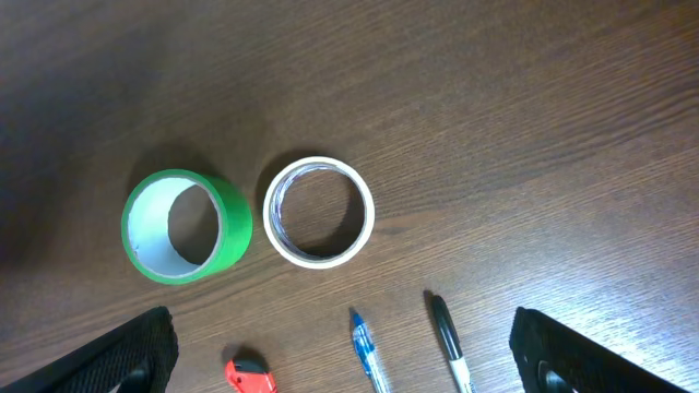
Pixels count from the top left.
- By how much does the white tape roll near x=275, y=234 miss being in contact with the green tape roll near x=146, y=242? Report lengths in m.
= 0.018
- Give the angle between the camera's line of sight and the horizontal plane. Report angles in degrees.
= 83
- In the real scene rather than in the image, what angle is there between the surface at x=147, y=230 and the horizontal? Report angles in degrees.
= 89
